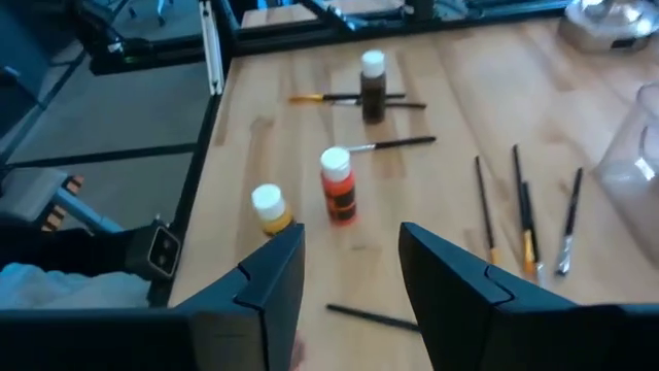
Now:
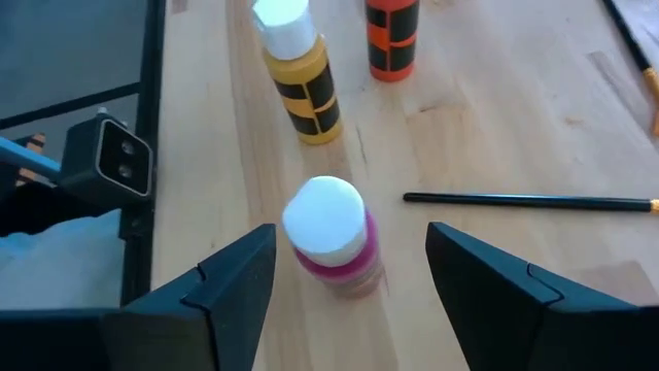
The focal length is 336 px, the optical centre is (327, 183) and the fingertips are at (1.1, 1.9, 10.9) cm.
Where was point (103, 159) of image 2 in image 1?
[152, 252]
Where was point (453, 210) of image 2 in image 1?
[354, 320]
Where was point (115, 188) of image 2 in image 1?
[154, 270]
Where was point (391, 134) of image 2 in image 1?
[330, 262]
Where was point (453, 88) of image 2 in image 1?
[376, 238]
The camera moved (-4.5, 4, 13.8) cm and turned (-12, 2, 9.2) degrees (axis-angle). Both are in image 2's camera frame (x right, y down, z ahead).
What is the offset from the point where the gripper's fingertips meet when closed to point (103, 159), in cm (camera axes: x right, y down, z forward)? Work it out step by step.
In image 1: (152, 252)
Lens distortion: small
With the camera's turn undone = (152, 252) rotated by (12, -2, -9.2) degrees = (150, 209)
Disparity in y = 209 - 159 = 50 px
Pixels from centre = 209 - 183 = 26 px
Depth = (focal length × move down - pixels from centre × move ahead) / disparity = (336 × 4 - 26 × 13.8) / 50 = (1344 - 358.8) / 50 = 985.2 / 50 = 19.7 cm
Right of the camera = (x - centre x) × depth / focal length = (103 - 327) × 19.7 / 336 = -13.1 cm
Down from the camera = (y - centre y) × depth / focal length = (159 - 183) × 19.7 / 336 = -1.4 cm
From the fingertips = (right, down, depth) - fingertips = (-13.1, -1.4, 19.7) - (1.1, 1.9, 10.9) = (-14.2, -3.3, 8.8) cm
Would the fingertips close on that exact spot? no
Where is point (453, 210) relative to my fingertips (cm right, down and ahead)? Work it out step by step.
In image 1: (354, 320)
Lens distortion: small
With the camera's turn undone = (354, 320) rotated by (12, -2, -9.2) degrees = (356, 239)
Disparity in x = 356 - 453 = -97 px
Pixels from centre = 356 - 327 = 29 px
Depth = (focal length × move right - pixels from centre × move ahead) / disparity = (336 × (-4.5) - 29 × 13.8) / (-97) = (-1512 - 400.2) / (-97) = -1912.2 / (-97) = 19.7 cm
Right of the camera = (x - centre x) × depth / focal length = (453 - 327) × 19.7 / 336 = 7.4 cm
Down from the camera = (y - centre y) × depth / focal length = (210 - 183) × 19.7 / 336 = 1.6 cm
From the fingertips = (right, down, depth) - fingertips = (7.4, 1.6, 19.7) - (1.1, 1.9, 10.9) = (6.3, -0.3, 8.8) cm
Would the fingertips close on that exact spot? no
